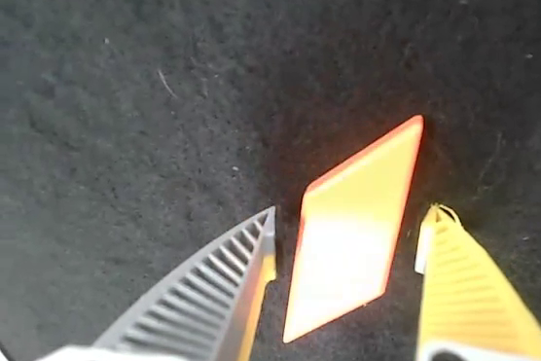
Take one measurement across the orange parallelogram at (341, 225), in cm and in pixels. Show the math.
Actual span ~ 2.7 cm
Endpoints: (301, 216), (397, 239)
Span in the image = sqrt((397 - 301)**2 + (239 - 216)**2) = 99 px
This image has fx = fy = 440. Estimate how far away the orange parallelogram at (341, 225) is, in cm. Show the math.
Depth = focal length * actual span / span in the image = 440 * 2.7 / 99 = 12.0 cm
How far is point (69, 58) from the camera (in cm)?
11.7
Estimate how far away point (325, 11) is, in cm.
10.1
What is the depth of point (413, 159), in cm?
11.1
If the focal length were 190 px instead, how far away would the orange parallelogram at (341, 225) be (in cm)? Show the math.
Depth = focal length * actual span / span in the image = 190 * 2.7 / 99 = 5.2 cm
